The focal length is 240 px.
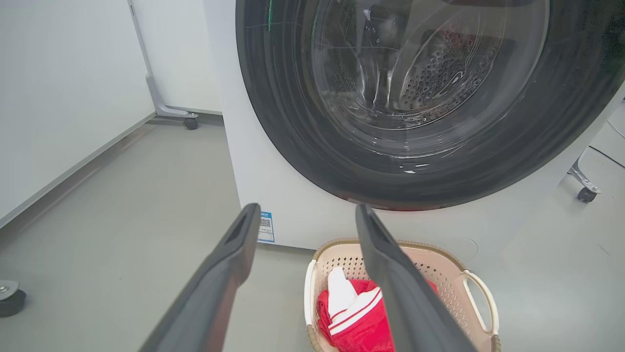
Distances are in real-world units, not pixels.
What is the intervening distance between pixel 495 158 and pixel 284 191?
33.1cm

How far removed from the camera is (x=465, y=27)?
29.3 cm

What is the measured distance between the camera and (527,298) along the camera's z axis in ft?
1.646

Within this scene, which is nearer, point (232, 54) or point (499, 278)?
point (232, 54)

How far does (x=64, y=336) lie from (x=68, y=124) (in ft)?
1.731

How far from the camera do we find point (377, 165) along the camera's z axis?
1.192 feet

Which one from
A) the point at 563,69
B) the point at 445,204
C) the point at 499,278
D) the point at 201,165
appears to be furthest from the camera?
the point at 201,165

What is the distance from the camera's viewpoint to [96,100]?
0.691m

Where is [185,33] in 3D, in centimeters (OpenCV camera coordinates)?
(-42.1, -46.2, 77.2)

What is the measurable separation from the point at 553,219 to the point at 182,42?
1321 mm

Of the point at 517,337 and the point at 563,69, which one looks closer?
the point at 563,69

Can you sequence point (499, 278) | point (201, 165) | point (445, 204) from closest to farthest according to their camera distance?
point (445, 204) → point (499, 278) → point (201, 165)

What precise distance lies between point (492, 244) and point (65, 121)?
3.471ft

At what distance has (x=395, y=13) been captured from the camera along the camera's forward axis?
11.67 inches

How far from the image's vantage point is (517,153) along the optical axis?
11.98 inches

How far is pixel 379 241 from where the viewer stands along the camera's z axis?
77 millimetres

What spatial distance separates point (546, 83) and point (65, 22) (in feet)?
3.208

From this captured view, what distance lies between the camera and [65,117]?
0.607 meters

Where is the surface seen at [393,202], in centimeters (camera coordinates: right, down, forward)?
(12.7, 4.6, 37.7)

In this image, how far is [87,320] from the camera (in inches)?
16.52

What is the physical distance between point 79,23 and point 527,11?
0.945m

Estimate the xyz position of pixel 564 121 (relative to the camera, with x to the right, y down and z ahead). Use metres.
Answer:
(0.300, -0.062, 0.273)
